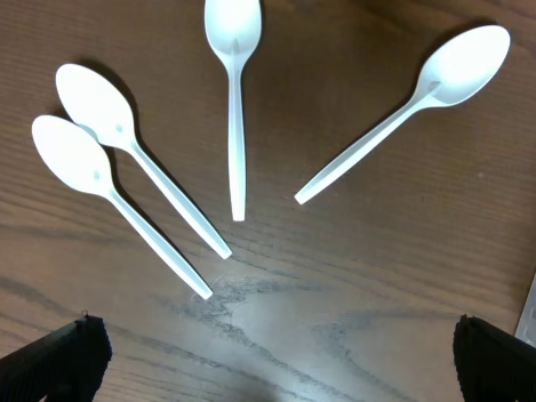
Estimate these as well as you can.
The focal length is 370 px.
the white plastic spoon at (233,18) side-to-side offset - 2.8 centimeters to the left
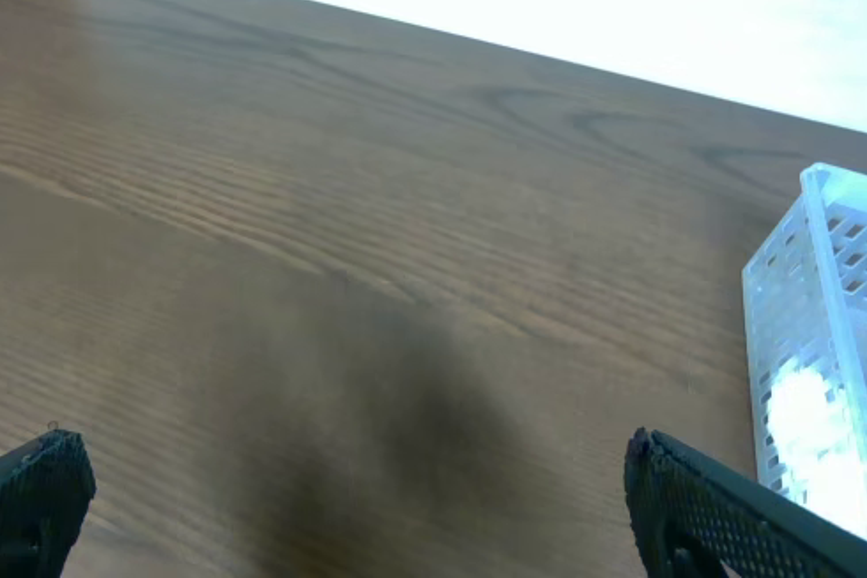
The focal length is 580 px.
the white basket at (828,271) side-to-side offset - 24.8 centimeters to the right
